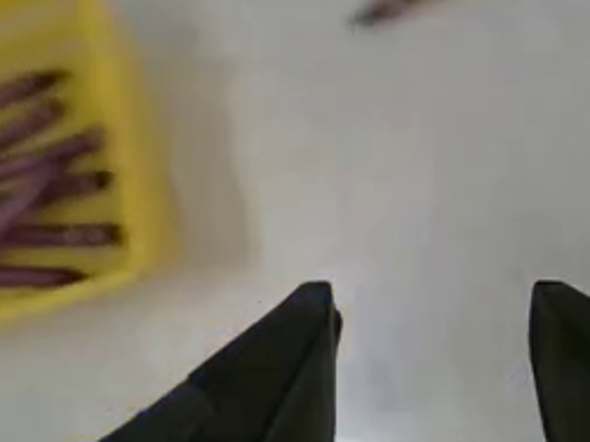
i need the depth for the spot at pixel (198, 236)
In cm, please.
The camera is 27.9 centimeters from the spot at pixel (198, 236).
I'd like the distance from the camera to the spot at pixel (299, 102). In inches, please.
Maybe 10.7 inches.
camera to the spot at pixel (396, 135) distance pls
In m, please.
Around 0.262 meters.
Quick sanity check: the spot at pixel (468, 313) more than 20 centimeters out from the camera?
Yes
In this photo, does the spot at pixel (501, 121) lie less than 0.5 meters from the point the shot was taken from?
Yes
